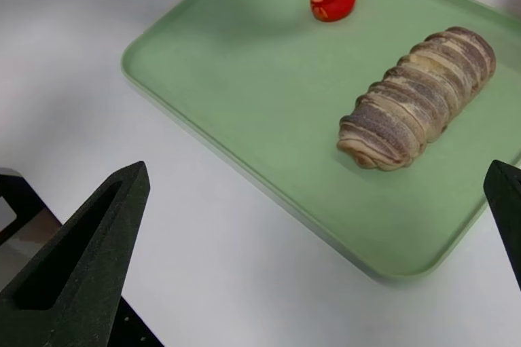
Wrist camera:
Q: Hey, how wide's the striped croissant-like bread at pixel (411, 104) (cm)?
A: Around 6.6 cm, I'd say.
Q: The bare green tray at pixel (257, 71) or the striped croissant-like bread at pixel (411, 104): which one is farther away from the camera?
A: That's the bare green tray.
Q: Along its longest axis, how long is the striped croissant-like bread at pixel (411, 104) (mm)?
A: I'd say 147 mm.
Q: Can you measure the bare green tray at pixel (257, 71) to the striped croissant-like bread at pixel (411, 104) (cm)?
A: Looks like 16.5 cm.
